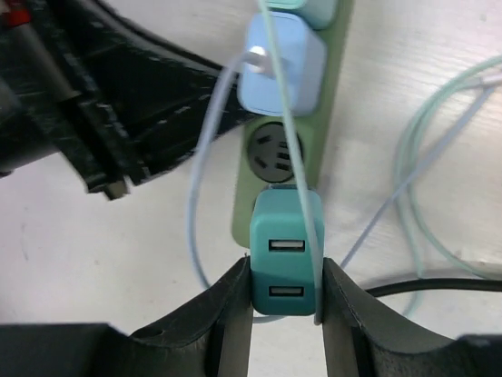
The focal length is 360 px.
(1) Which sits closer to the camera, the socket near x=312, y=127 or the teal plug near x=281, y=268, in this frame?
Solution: the teal plug
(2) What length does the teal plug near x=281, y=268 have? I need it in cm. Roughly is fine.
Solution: about 5 centimetres
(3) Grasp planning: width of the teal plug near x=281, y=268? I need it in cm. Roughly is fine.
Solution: about 2 centimetres
